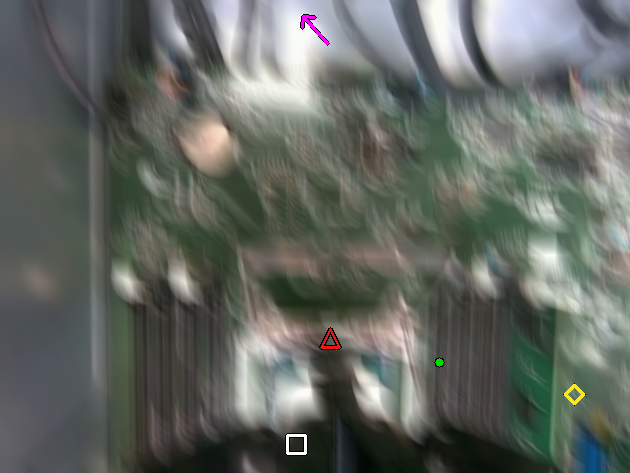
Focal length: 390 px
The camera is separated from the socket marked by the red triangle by 0.161 m.
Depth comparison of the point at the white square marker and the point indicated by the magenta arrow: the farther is the point indicated by the magenta arrow.
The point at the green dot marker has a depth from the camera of 0.168 m.
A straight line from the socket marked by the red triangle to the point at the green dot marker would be 0.050 m long.
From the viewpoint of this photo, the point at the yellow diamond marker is 0.174 m away.
